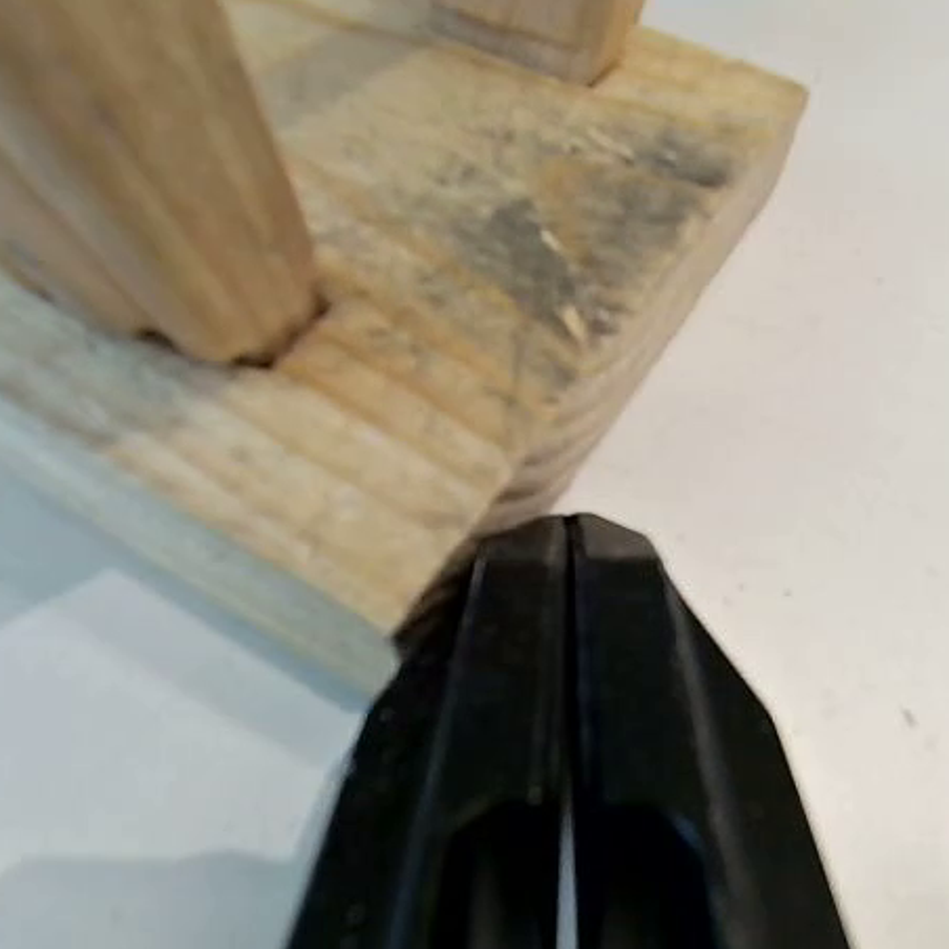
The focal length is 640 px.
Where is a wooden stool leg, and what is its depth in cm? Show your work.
Position in the image: (563, 26)
Endpoints: (446, 29), (628, 29)
Span in pixels = 628 - 446 = 182 px
True span ≈ 3.7 cm
Distance from the camera = focal length * true span / span in pixels = 640 * 3.7 / 182 = 13.0 cm
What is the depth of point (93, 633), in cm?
9.2
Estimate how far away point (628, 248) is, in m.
0.101
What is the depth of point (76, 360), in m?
0.081
